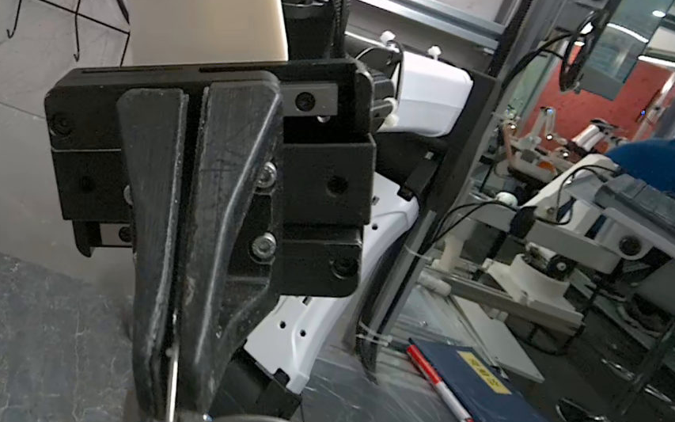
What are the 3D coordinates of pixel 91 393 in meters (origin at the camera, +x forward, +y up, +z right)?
(0.551, -0.189, -0.267)

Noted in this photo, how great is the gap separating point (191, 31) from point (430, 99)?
1.028 feet

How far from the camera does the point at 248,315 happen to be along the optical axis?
5.73 inches

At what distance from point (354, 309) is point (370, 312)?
24 millimetres

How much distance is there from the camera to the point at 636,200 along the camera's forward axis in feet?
2.242

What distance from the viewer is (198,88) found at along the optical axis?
14.4cm

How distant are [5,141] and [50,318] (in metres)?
0.251

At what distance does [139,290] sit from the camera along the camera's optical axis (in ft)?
0.332

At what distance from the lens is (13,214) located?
0.700 m

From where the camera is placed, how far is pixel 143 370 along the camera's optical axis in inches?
3.66

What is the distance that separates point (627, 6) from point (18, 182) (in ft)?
2.479

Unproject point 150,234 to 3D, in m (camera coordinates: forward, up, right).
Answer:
(0.109, -0.005, -0.040)

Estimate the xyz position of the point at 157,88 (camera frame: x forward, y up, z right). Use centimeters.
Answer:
(14.2, 3.3, -5.1)

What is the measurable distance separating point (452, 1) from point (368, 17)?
0.109 meters

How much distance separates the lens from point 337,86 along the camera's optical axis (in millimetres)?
168

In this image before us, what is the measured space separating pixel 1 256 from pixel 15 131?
16.8cm

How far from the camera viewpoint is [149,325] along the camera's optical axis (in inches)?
3.81

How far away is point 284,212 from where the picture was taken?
172 mm
